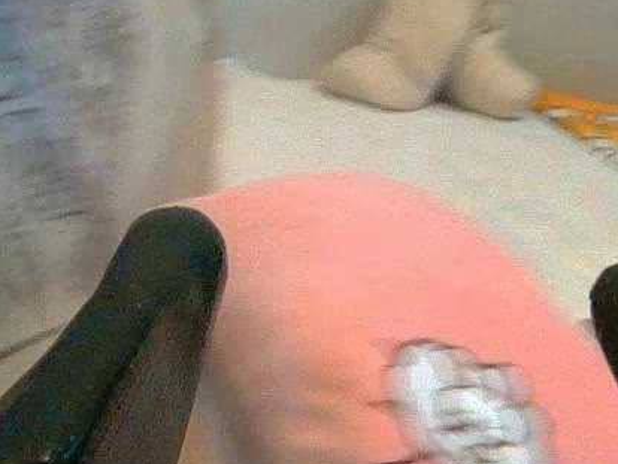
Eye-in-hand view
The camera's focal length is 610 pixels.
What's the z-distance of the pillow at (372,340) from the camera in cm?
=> approximately 30.7 cm
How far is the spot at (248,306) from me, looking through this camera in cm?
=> approximately 36.4 cm
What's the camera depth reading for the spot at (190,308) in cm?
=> approximately 8.7 cm
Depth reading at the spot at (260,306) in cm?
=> approximately 35.6 cm
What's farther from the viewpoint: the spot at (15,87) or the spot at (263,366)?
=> the spot at (263,366)
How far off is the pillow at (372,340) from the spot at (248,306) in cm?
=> approximately 8.8 cm
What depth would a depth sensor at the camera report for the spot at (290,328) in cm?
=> approximately 32.9 cm
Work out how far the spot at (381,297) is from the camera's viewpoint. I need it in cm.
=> approximately 34.0 cm
